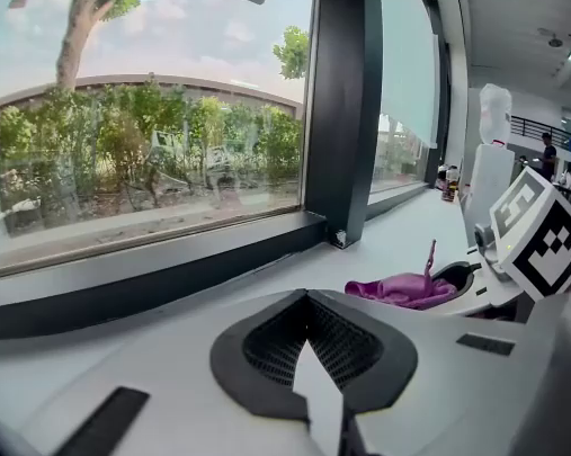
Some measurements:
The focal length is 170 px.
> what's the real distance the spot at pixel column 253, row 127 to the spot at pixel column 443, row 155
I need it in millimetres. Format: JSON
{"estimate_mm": 2705}
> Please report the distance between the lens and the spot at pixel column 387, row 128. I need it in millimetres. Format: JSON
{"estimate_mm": 541}
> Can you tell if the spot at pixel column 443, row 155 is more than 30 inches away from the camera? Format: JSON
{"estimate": true}
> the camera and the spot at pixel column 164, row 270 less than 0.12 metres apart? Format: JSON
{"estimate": false}
